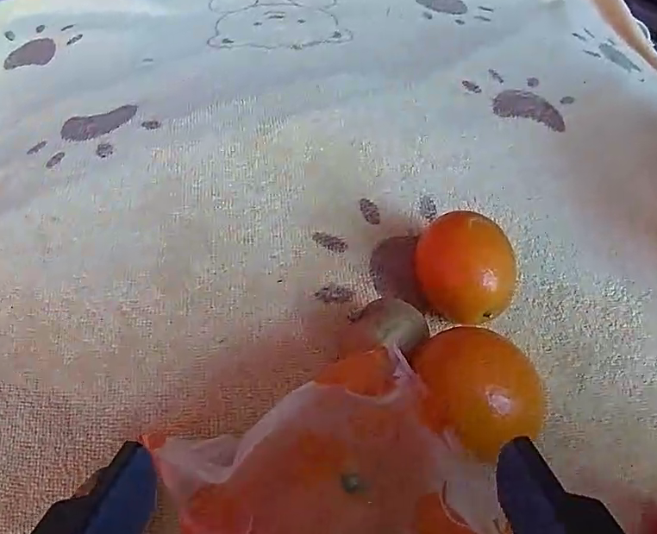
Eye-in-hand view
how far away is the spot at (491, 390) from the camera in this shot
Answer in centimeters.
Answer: 14.1 centimeters from the camera.
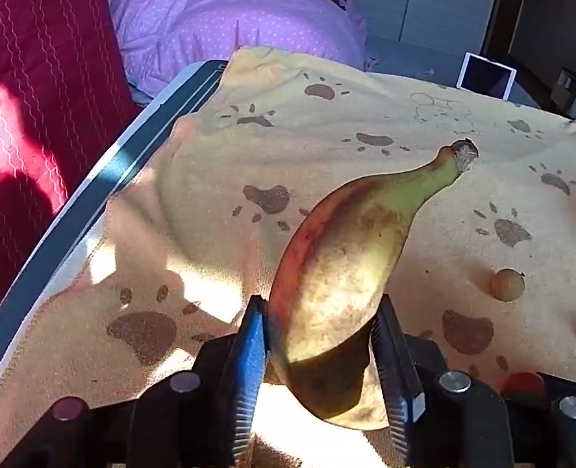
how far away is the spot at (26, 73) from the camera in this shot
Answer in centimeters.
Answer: 69.6 centimeters from the camera.
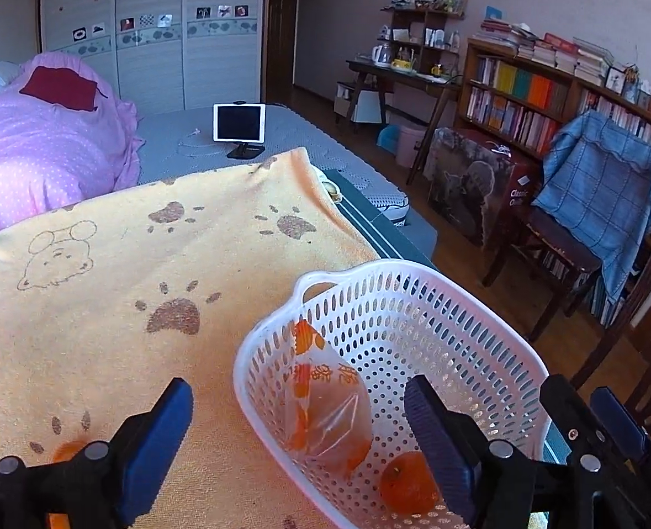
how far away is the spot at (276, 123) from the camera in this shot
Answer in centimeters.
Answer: 186.5 centimeters from the camera.
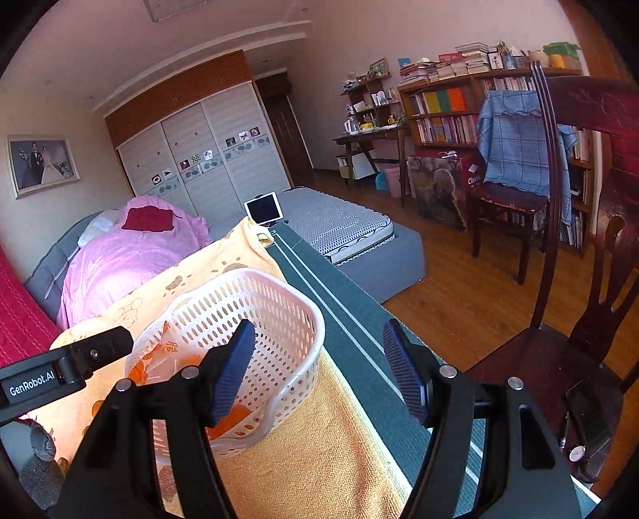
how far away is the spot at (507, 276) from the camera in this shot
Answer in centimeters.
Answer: 101.9 centimeters from the camera.
